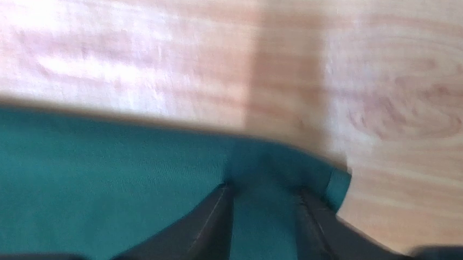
| range to the cloth at pixel x=46, y=182 from gripper tips | 93 mm |
